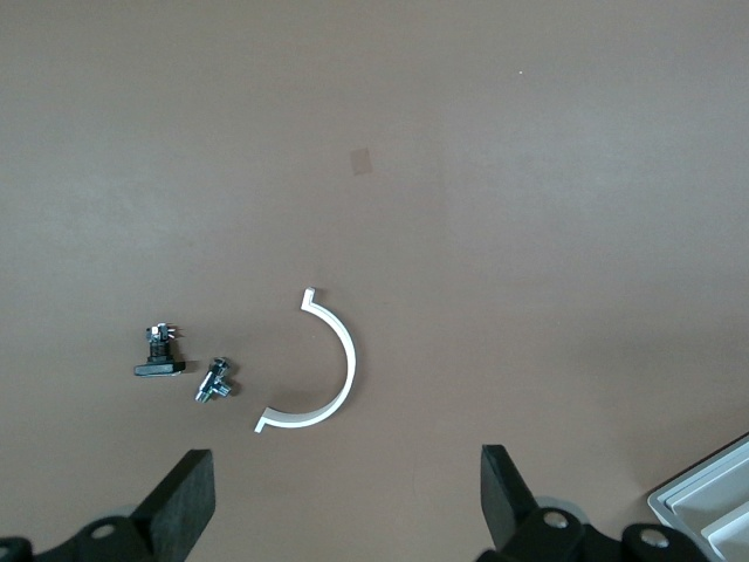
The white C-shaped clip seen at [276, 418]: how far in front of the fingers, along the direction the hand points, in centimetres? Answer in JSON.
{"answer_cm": 39.4}
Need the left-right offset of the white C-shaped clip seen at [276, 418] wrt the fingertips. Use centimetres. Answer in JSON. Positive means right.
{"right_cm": -11.8}
